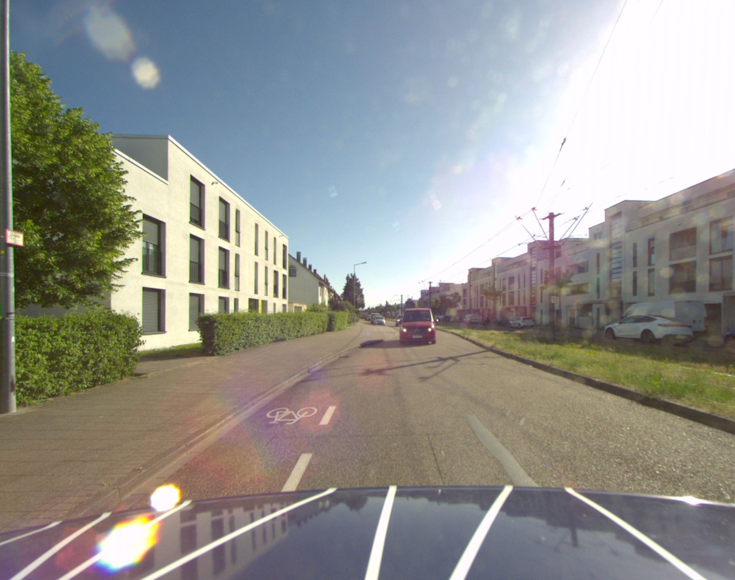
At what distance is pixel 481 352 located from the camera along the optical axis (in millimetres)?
13077

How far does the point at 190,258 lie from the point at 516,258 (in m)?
57.7

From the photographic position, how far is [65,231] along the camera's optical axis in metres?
7.00

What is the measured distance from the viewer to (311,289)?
51.5 meters

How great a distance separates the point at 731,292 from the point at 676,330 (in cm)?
915

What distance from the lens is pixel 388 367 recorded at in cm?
1083

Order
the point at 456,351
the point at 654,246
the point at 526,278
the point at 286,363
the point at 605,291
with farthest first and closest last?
the point at 526,278
the point at 605,291
the point at 654,246
the point at 456,351
the point at 286,363

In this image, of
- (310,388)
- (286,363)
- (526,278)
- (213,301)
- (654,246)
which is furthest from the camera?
(526,278)

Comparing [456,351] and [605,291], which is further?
[605,291]

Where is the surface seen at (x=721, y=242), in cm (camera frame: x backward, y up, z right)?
(-2351, 352, 2604)

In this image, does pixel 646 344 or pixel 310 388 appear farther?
pixel 646 344

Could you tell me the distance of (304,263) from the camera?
194 ft

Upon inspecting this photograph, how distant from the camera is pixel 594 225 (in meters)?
40.6

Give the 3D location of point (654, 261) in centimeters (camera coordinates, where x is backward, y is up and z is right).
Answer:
(-2972, 263, 2641)

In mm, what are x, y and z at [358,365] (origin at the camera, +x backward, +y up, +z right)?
(-11455, -2576, -261)

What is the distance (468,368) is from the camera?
9.61m

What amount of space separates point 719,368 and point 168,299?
19437mm

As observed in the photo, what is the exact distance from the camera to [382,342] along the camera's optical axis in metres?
20.5

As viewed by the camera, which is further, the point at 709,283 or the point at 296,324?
the point at 709,283

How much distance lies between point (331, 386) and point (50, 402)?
4993 mm

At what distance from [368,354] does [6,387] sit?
1087 cm

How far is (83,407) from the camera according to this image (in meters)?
6.05

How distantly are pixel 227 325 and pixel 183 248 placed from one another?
6.16m
